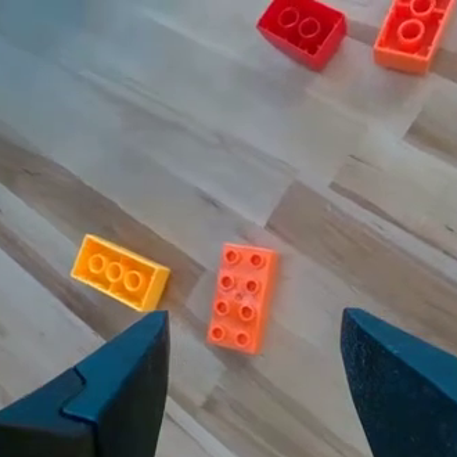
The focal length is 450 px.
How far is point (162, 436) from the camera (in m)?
0.307
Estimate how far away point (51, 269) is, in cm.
35.4
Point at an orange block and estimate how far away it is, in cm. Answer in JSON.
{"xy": [241, 303], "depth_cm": 27.8}
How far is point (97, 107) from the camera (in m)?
0.355
